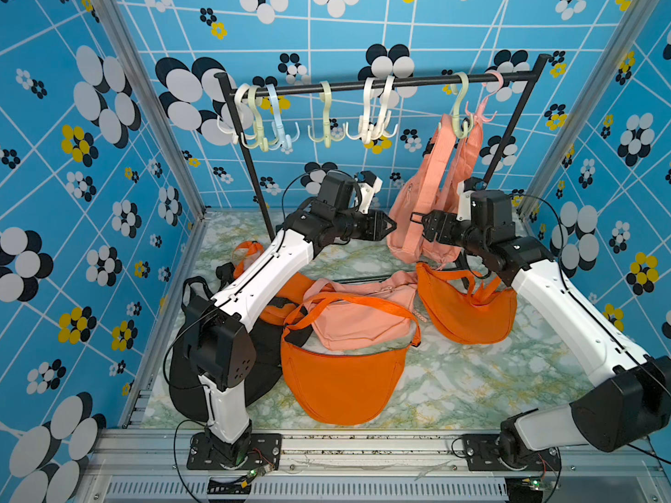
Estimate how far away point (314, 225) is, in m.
0.595
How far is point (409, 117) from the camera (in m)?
0.988
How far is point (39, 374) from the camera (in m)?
0.623
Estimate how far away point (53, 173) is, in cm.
64.8
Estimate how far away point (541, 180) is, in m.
1.132
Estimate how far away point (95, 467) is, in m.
0.752
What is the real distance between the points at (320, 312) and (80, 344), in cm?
53.2
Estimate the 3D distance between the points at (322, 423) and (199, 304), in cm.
48.2
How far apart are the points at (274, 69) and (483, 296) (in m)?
0.847
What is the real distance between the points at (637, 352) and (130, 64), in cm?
113.9
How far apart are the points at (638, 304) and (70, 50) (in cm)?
135.7
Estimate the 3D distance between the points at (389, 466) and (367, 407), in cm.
12.4
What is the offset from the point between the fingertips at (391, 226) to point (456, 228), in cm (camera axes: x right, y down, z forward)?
12.0, 0.9, -9.4
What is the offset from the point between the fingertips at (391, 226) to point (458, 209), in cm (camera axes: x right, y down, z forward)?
12.8, -3.2, -8.6
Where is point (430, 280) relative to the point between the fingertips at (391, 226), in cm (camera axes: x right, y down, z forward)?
13.0, 14.4, 14.5
